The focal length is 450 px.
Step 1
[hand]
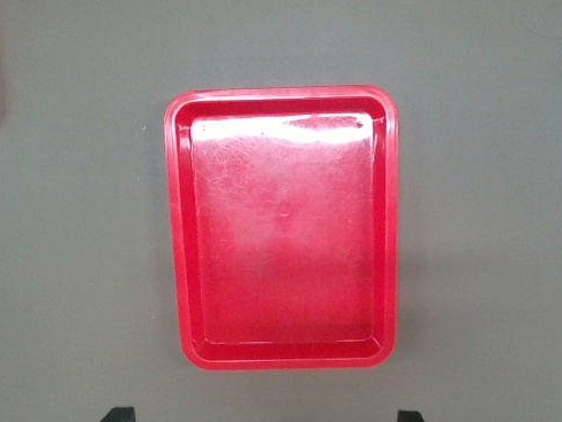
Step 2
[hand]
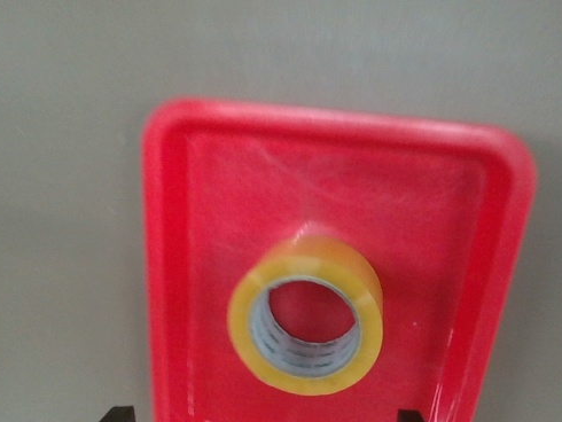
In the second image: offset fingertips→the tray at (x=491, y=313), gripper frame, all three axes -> 0.148 meters to the right; 0.003 meters up; 0.149 meters forward
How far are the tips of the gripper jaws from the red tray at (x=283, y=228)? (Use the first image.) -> Approximately 0.397 meters
